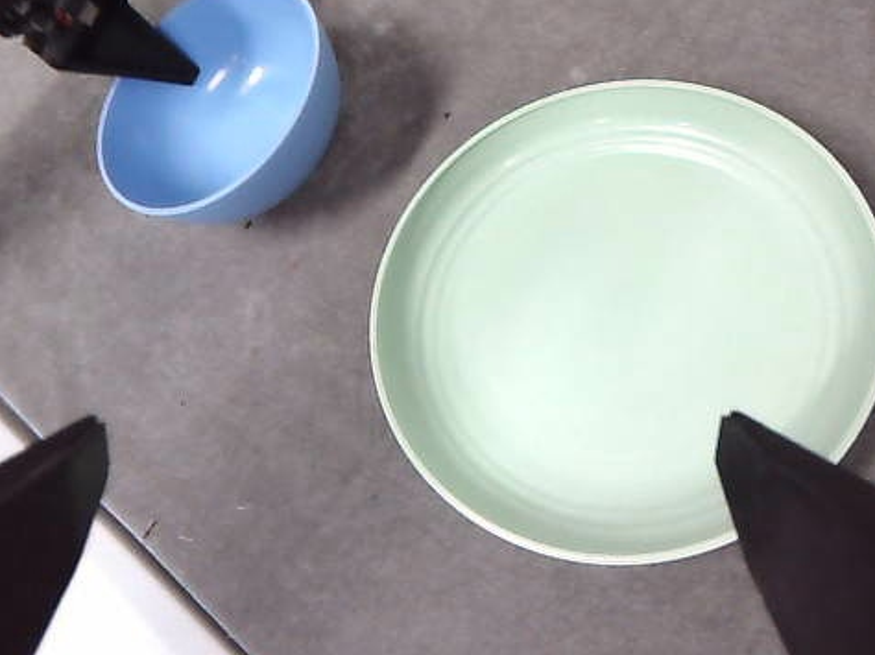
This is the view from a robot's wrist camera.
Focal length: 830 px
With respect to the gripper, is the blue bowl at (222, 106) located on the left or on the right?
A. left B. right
A.
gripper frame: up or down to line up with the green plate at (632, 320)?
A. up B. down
B.
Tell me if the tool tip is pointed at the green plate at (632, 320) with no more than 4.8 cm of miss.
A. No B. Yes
A.
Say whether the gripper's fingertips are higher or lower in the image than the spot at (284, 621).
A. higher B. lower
A.
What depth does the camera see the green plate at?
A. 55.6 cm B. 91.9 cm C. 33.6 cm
C.
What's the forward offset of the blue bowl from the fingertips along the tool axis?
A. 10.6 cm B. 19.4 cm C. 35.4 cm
C.
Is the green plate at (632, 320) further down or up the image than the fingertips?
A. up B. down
A.
